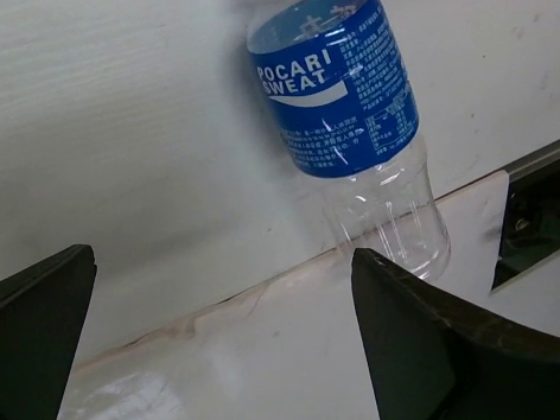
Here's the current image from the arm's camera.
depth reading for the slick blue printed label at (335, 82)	19.0 cm
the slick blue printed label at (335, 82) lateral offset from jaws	right 4.5 cm
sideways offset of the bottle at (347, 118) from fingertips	right 5.2 cm
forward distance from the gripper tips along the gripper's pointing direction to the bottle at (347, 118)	7.3 cm
